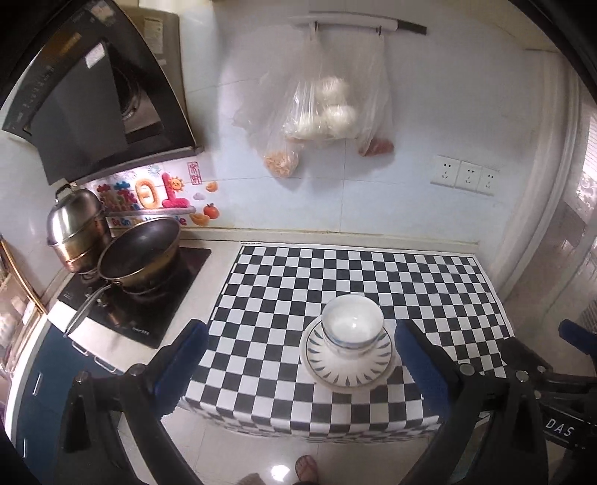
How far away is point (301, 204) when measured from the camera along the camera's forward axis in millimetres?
683

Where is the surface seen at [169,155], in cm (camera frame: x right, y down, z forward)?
(-36.2, -26.8, 51.6)

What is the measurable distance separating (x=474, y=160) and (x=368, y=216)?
38.9 centimetres

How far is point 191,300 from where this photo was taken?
1.907 ft

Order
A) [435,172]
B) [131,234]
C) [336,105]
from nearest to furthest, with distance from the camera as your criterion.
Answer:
1. [336,105]
2. [435,172]
3. [131,234]

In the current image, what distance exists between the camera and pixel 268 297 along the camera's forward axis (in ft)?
1.93

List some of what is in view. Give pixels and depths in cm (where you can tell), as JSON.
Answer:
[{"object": "plate", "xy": [349, 367], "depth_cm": 40.5}, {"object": "checkered mat", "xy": [335, 276], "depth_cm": 64.4}, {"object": "bowl", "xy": [353, 323], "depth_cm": 38.3}, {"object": "pan", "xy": [139, 254], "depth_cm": 61.8}, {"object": "steel pot", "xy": [75, 228]}]

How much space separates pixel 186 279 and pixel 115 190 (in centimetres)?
55.0

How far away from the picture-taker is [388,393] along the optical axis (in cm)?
37.6

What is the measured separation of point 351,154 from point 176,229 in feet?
1.80

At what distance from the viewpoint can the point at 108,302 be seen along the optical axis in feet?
1.81

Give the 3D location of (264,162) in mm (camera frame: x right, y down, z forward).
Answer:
(-98, -245, 584)

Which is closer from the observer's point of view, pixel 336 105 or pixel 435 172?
pixel 336 105

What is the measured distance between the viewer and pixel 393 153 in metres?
0.54

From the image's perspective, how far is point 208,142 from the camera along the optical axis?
1.893 feet

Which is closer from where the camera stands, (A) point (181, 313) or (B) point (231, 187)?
(A) point (181, 313)

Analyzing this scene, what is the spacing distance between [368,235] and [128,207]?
96.3cm

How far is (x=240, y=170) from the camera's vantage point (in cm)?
63.0
